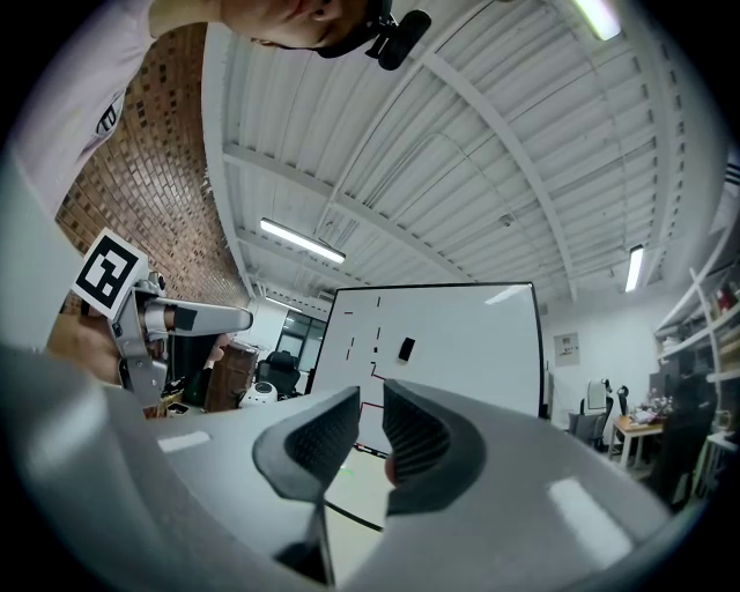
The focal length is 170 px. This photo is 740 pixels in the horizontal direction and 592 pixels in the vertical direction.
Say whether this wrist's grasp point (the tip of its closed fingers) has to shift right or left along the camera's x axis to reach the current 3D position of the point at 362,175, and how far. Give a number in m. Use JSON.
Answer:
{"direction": "left", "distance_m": 0.088}

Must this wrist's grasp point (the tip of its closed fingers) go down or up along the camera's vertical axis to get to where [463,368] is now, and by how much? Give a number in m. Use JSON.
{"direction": "down", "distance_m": 0.271}

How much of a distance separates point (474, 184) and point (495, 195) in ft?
0.894

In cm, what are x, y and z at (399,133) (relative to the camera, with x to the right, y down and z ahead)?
(23.6, -137.8, 115.8)

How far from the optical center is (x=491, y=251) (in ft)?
7.041

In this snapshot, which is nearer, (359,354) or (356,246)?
(359,354)

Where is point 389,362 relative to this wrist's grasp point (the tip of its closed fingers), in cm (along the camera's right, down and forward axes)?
(9.6, 28.9, 74.8)

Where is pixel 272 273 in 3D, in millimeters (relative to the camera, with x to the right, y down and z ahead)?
(-2553, -569, 4118)

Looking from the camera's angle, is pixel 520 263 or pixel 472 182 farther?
pixel 520 263

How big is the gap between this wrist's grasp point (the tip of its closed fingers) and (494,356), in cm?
80.2

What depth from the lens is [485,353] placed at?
67.7 centimetres

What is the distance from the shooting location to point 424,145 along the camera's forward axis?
3.933 ft

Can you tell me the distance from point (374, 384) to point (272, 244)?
3.206 m

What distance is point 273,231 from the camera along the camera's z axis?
1.978 metres

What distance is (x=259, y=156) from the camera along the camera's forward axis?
140.7cm

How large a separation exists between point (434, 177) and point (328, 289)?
133.61 inches

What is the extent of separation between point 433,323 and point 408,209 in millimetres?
1550

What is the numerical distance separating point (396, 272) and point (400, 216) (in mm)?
1323

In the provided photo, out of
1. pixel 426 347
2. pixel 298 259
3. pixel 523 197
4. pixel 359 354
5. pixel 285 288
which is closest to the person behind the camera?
pixel 426 347

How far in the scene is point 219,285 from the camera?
263.0 cm

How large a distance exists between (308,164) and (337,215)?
0.753 metres

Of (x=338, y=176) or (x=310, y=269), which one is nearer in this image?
(x=338, y=176)

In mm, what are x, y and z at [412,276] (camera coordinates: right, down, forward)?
(768, -353, 3243)

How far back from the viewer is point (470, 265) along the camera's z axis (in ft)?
8.327

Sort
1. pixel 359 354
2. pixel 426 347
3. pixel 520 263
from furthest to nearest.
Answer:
pixel 520 263 > pixel 359 354 > pixel 426 347

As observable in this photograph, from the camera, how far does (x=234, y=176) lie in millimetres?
1672

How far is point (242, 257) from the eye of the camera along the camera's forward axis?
3.419 m
